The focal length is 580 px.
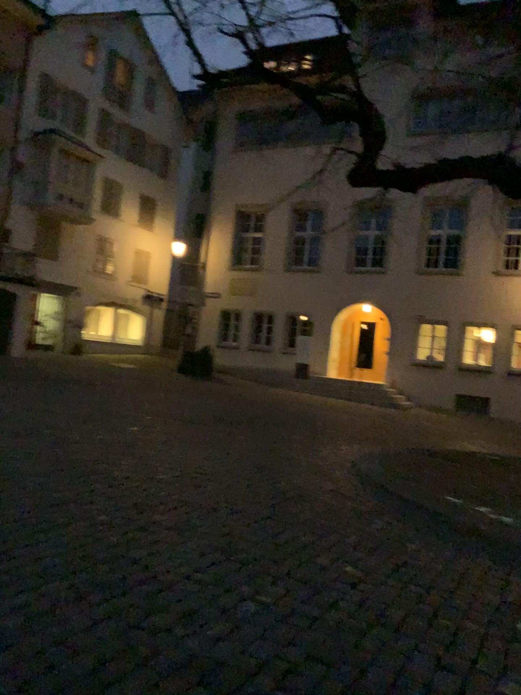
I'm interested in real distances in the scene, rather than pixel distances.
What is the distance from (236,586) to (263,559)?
1.50 feet

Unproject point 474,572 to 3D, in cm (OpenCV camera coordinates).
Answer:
(135, 146, 362)

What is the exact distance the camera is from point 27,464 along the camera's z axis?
4973 mm

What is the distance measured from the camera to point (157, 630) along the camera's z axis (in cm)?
253

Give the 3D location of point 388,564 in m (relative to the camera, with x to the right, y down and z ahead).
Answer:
(0.81, 1.41, 3.64)

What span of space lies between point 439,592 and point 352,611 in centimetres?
65

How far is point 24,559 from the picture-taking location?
3.12 meters

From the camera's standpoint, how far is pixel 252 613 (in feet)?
9.10

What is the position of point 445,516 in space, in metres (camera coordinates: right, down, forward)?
(1.57, 1.49, 4.90)

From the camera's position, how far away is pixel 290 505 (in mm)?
4781

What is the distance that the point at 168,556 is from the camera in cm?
336

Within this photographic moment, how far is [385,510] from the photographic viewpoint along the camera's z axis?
16.2ft

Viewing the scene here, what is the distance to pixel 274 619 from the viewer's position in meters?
2.74

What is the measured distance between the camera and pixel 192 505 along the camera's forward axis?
4445 millimetres
